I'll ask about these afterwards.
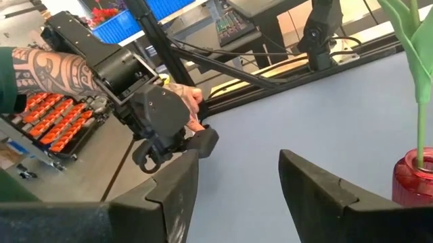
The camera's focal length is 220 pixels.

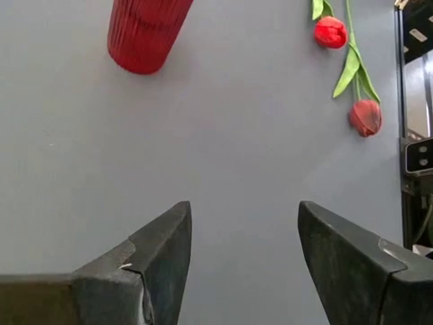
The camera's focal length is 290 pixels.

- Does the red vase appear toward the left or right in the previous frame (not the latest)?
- Right.
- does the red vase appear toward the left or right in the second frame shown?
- Left.
